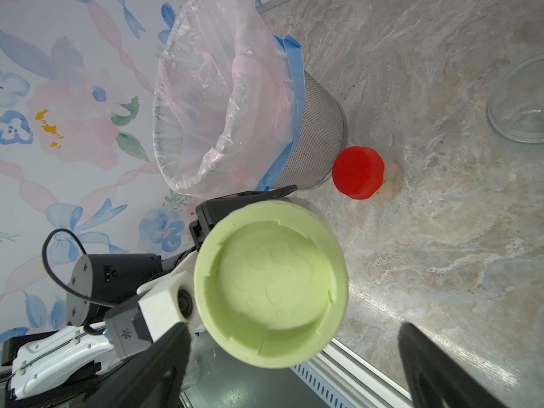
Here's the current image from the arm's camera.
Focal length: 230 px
**Shift needed to aim at the green lid near (271,274), excluding any forward motion (centimetres)? Leave out the unit. Positive means right and up.**
[-1.4, 0.6]

**my fingertips and the red lid near (357,172): how far apart (centimetres)? Leave out the unit.**
25.5

**find the forward offset of the green lid near (271,274) from the fingertips along the tool axis
[centimetres] Leave out the unit.**
2.7

